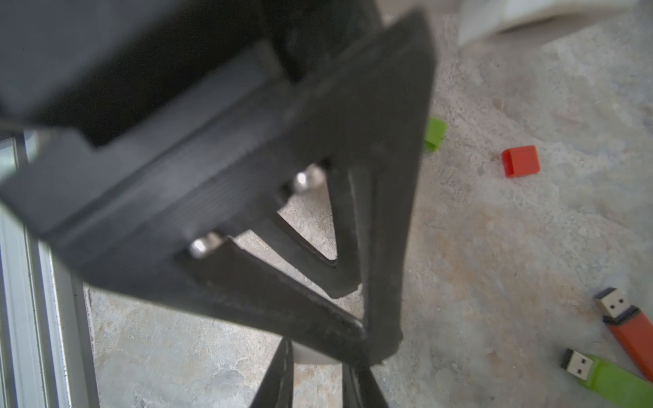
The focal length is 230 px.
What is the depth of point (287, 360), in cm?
7.6
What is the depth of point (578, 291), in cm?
14.3
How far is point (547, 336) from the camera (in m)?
0.14
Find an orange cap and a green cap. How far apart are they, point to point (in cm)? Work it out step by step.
Orange cap: pixel (521, 160), depth ≈ 14.8 cm
Green cap: pixel (436, 134), depth ≈ 15.2 cm
Difference across the image ≈ 5.5 cm
Depth difference = 15.2 − 14.8 = 0.4 cm
Straight-line distance = √(difference across the image² + depth difference²) = √(5.5² + 0.4²) = 5.5 cm
